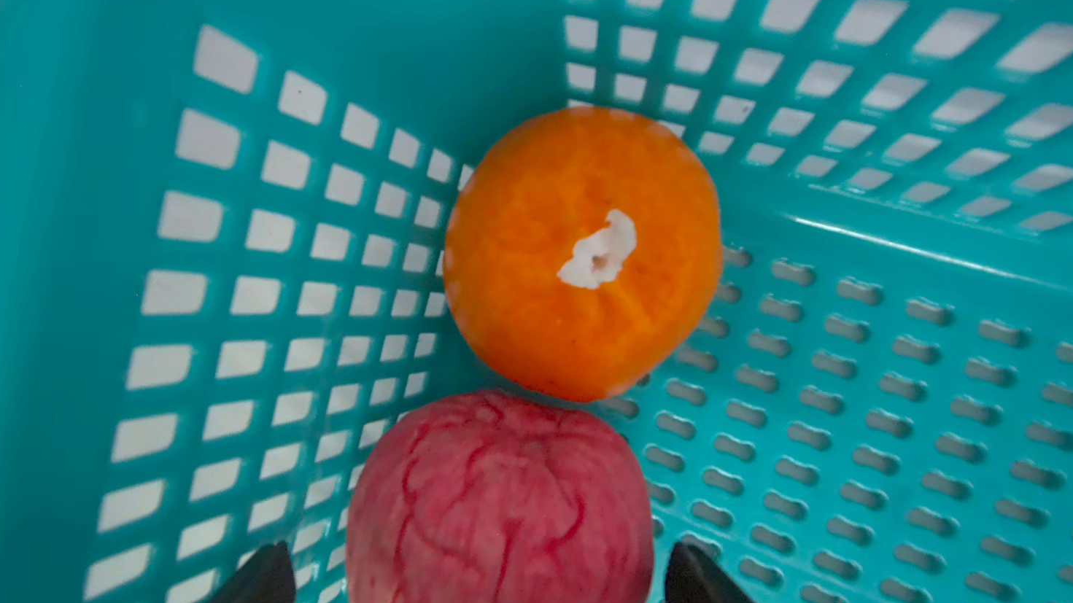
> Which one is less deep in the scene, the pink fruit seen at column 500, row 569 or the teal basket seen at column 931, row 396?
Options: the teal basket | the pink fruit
the pink fruit
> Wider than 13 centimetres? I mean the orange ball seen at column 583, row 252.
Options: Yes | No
No
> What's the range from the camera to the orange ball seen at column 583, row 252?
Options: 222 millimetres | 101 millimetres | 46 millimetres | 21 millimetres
101 millimetres
